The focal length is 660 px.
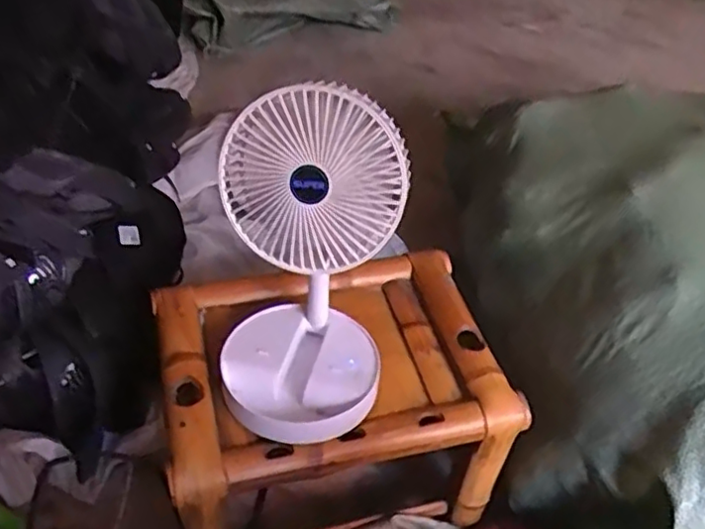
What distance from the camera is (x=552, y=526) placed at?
748 millimetres

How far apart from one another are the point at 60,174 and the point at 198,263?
17.66 inches

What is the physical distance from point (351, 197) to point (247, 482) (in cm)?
28.4

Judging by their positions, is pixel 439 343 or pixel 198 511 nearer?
pixel 198 511

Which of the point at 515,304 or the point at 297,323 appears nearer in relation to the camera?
the point at 297,323

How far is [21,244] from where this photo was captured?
68.3cm

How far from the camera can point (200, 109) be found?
1.868 meters

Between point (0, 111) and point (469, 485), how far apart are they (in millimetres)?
628

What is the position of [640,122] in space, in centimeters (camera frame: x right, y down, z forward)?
(39.6, -19.6, 93.5)

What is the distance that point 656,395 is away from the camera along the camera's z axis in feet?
2.158

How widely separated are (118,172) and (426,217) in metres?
0.716

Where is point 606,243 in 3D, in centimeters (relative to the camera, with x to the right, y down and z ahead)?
(30.2, -2.5, 80.5)

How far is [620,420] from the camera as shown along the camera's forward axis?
26.32 inches

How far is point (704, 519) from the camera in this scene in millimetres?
596

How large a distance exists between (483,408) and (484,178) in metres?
0.486

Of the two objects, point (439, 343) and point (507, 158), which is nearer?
point (439, 343)

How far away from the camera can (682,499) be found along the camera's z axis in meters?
0.591

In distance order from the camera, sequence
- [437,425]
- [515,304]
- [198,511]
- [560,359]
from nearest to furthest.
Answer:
[198,511] < [437,425] < [560,359] < [515,304]

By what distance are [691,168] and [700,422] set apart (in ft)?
1.180

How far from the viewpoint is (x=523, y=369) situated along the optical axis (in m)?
0.775

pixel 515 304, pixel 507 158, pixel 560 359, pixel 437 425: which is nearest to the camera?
pixel 437 425

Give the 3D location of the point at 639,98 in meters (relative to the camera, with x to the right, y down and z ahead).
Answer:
(0.416, -0.242, 0.985)

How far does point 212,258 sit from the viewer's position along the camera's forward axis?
3.869 feet
